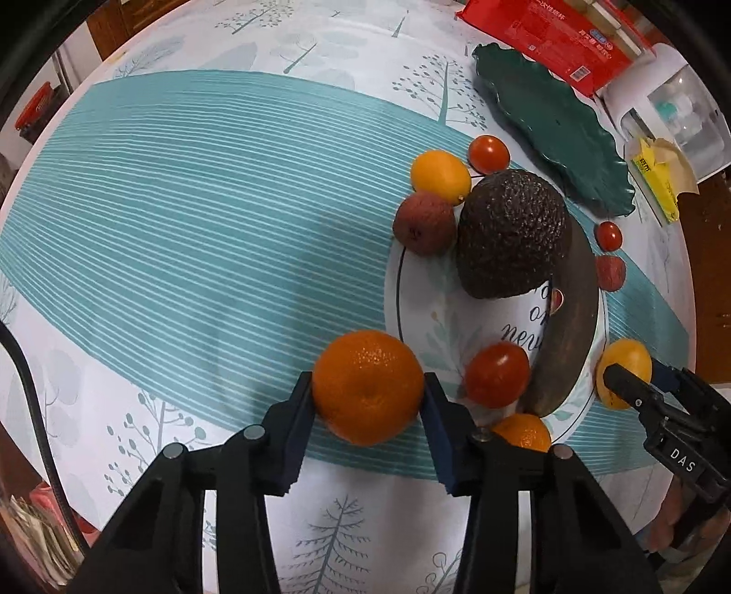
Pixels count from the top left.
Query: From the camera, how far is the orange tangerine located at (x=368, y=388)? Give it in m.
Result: approx. 0.10 m
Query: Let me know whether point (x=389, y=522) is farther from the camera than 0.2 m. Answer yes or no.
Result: no
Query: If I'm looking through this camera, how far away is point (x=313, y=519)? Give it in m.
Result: approx. 0.11 m
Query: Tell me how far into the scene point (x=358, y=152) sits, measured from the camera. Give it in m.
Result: approx. 0.15 m
